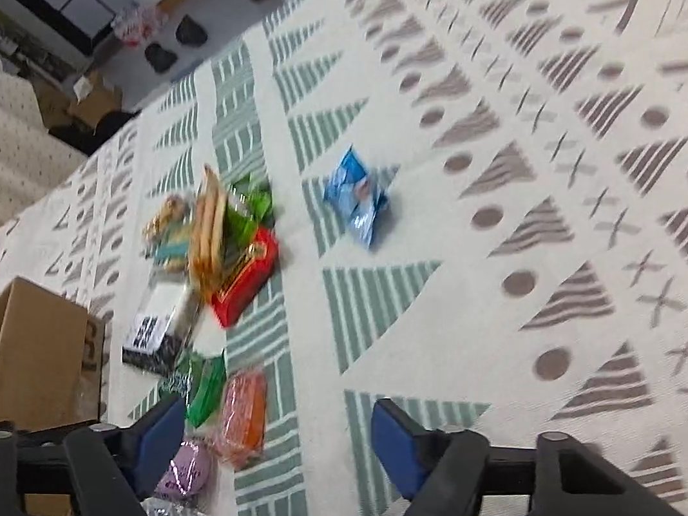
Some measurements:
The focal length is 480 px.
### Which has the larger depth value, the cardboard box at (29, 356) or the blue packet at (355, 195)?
the cardboard box

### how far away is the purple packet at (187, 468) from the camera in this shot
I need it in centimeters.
27.1 cm

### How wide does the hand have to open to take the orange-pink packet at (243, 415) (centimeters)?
2.9 cm

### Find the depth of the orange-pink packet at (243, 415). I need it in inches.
10.8 in

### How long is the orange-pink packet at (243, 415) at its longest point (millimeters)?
61 mm

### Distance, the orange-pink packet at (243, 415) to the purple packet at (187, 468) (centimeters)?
4.7 cm

